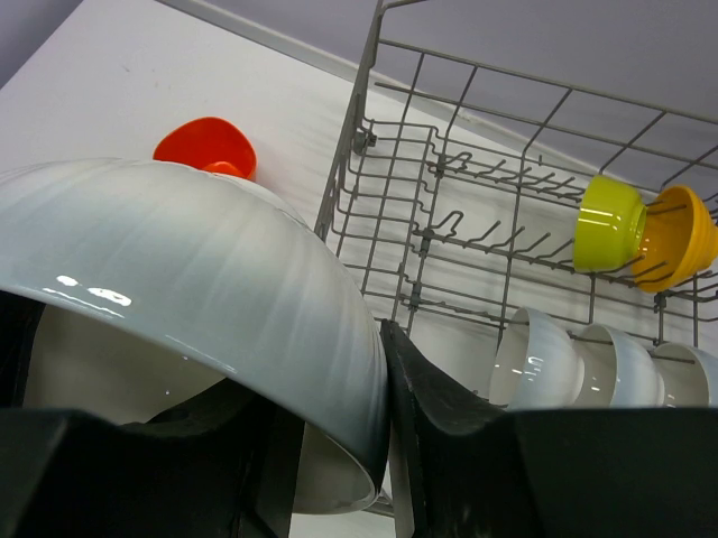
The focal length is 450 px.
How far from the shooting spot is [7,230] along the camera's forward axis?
0.07 meters

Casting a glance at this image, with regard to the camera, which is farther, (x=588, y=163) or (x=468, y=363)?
(x=588, y=163)

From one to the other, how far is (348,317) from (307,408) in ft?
0.08

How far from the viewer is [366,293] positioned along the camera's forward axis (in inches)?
21.00

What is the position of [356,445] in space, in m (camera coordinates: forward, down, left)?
(0.088, 0.035, 0.001)

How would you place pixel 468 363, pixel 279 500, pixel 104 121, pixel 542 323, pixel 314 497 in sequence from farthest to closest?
pixel 104 121 → pixel 468 363 → pixel 542 323 → pixel 314 497 → pixel 279 500

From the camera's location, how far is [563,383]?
0.40 metres

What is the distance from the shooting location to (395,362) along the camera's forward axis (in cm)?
10.5

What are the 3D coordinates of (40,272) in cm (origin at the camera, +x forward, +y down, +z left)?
(6.6, 0.0, 4.8)

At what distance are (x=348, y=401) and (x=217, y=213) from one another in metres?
0.05

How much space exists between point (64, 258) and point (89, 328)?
8.5 centimetres

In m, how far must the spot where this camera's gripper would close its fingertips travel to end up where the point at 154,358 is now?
0.07

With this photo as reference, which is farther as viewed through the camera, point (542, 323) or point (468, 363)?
point (468, 363)

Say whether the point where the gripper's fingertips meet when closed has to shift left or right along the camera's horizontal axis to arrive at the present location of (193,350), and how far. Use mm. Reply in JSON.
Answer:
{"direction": "left", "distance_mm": 20}

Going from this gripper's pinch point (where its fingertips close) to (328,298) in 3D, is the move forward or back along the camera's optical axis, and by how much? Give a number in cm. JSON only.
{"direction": "back", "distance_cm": 5.5}

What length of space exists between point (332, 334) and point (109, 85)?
2.284ft

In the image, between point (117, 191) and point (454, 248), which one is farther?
point (454, 248)

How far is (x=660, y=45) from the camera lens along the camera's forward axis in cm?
45.4

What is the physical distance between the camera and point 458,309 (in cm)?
53.4

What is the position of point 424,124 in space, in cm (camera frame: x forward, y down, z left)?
(59.0, -19.7, -8.4)

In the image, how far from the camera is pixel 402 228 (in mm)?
576

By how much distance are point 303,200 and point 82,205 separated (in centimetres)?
51.8

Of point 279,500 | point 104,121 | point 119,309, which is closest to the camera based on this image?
point 119,309

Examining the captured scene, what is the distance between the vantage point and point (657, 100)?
1.656ft

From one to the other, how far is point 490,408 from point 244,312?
0.150 feet

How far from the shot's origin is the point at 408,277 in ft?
1.80

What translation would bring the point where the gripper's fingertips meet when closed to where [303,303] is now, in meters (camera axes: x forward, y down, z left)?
(-0.062, -0.013, 0.006)
